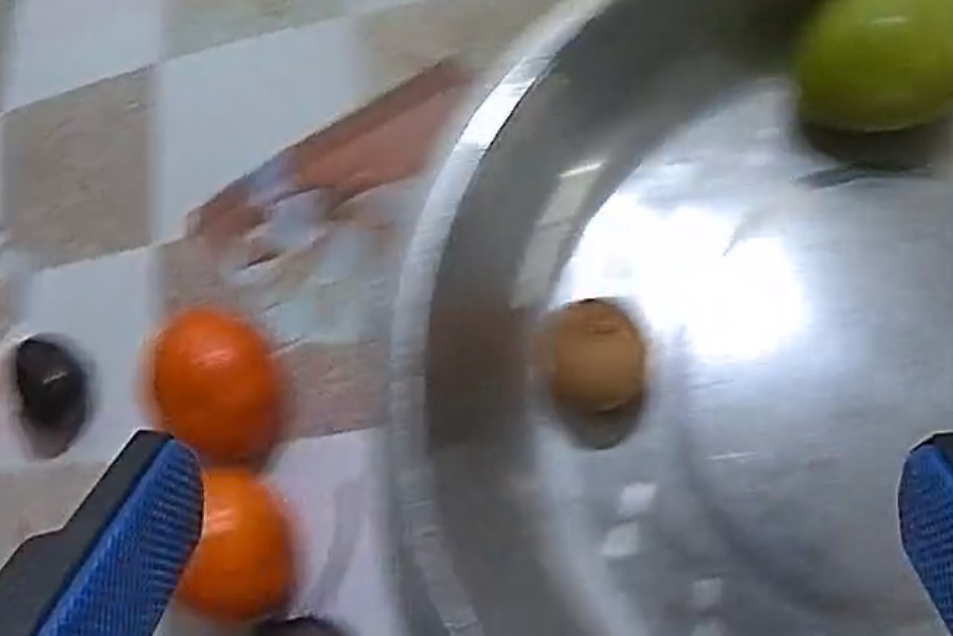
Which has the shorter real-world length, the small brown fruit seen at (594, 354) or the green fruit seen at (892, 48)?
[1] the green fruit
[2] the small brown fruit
2
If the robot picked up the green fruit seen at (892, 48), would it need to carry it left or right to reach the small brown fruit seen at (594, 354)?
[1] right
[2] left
2
